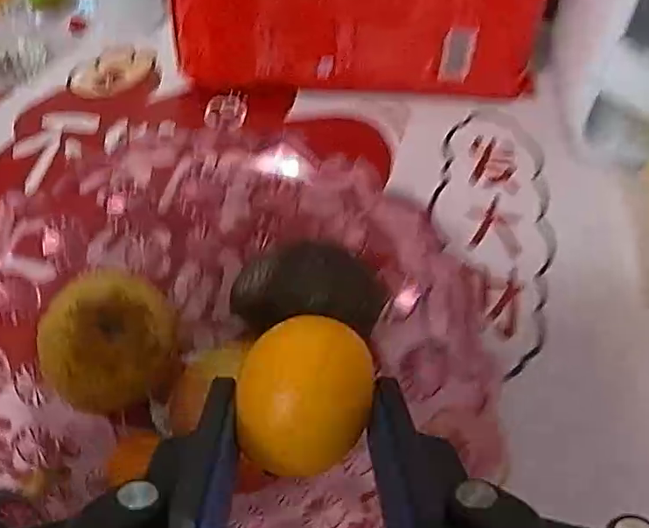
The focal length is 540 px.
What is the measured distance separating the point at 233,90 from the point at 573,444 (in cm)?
35.0

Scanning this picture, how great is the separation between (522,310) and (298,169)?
0.524ft

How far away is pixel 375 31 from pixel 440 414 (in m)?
0.27

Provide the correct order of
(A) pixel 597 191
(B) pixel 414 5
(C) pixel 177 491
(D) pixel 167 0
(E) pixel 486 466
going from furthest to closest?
(D) pixel 167 0
(A) pixel 597 191
(B) pixel 414 5
(E) pixel 486 466
(C) pixel 177 491

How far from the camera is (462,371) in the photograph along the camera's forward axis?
0.23 metres

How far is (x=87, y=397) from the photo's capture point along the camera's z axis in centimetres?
22.0

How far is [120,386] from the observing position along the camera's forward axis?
225 millimetres

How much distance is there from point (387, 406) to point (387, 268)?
0.541 feet

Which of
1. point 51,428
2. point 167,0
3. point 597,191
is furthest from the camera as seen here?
point 167,0

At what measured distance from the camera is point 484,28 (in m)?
0.35

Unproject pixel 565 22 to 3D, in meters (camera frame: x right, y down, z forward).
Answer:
(0.200, -0.197, 0.376)

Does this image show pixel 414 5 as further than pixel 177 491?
Yes

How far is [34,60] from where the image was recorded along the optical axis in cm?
41.2

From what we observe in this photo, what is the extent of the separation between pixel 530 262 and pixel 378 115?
0.527ft

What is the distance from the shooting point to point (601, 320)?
12.21 inches

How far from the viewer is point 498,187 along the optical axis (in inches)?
14.37

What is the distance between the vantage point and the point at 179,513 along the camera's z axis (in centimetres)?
8.0

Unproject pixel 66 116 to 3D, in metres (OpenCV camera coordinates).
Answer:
(-0.209, -0.120, 0.388)

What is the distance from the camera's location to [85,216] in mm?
276

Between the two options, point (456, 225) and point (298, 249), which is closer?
point (298, 249)

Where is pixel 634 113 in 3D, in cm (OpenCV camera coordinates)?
(21.8, -10.3, 31.9)

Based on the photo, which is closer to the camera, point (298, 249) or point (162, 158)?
point (298, 249)

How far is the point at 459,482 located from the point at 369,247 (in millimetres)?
193
